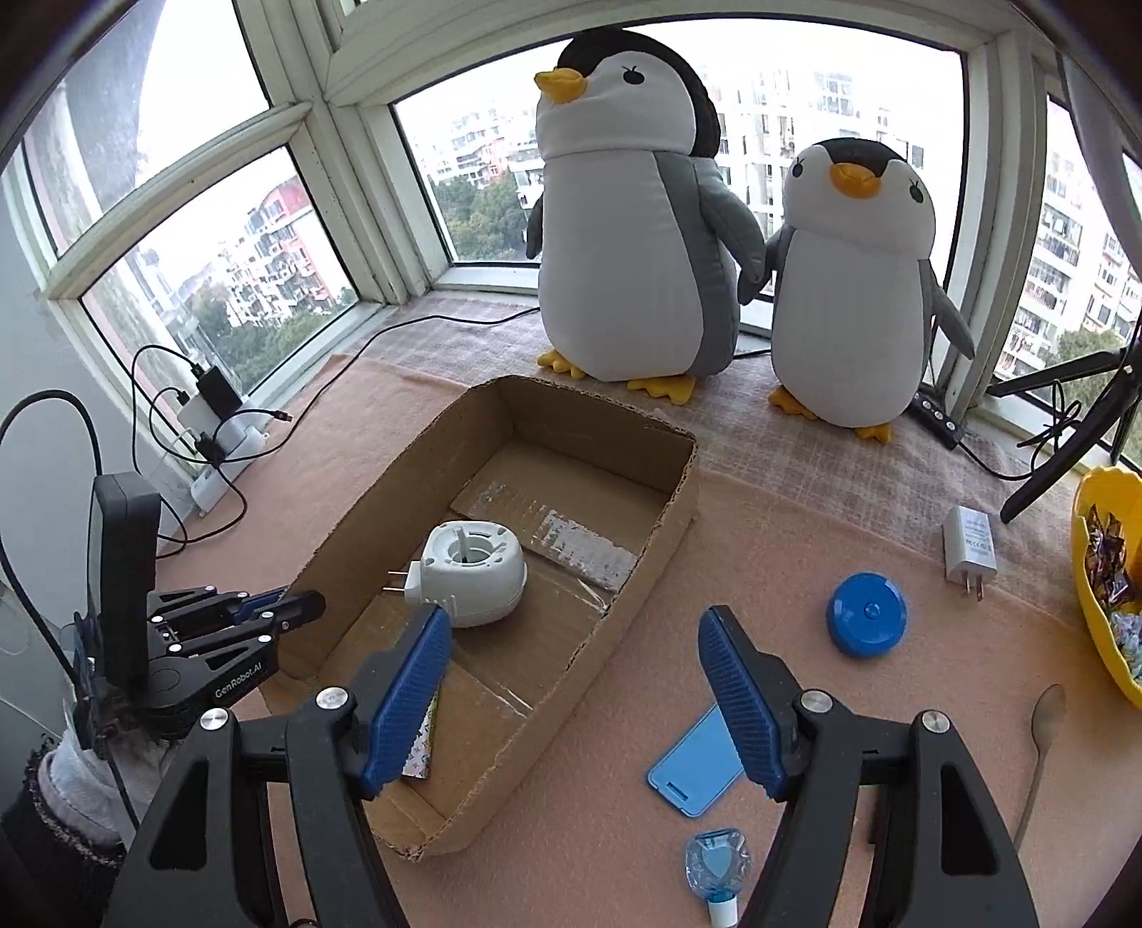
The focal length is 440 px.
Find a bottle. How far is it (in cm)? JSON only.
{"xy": [715, 855], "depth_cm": 14.6}
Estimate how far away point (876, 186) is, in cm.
15.5
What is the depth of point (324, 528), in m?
0.34
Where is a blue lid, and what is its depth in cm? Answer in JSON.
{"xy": [866, 607], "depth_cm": 19.9}
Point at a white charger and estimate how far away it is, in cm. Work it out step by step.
Location: (470, 568)
Edges: (424, 548), (520, 597)
Apparent span = sqrt((520 - 424)^2 + (597 - 548)^2) = 108 px
Physical span: about 6.0 cm
Distance from the camera = focal length * physical span / apparent span = 440 * 6.0 / 108 = 24.4 cm
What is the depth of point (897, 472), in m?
0.26
